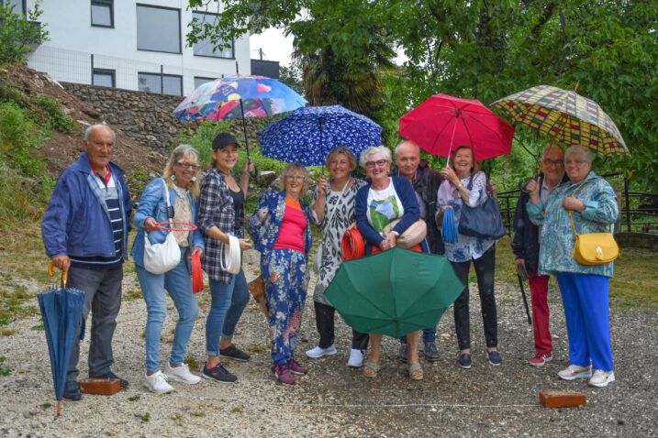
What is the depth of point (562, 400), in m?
4.20
